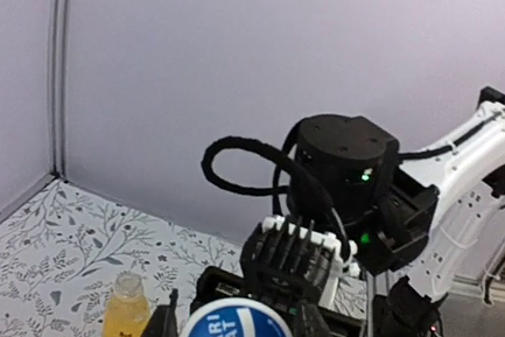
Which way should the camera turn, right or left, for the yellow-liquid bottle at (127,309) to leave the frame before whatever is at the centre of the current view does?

right

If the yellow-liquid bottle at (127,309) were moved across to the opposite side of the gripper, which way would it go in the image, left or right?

right

